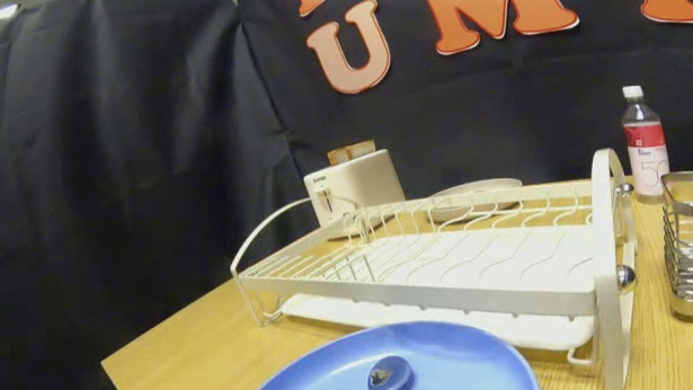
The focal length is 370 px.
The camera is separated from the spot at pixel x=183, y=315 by 619 millimetres.
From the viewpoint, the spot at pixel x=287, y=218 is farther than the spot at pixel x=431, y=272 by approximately 781 millimetres.
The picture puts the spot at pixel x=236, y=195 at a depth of 1104 millimetres.
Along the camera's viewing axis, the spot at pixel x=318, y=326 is 373 millimetres out.
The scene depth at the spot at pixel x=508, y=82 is 750 millimetres.
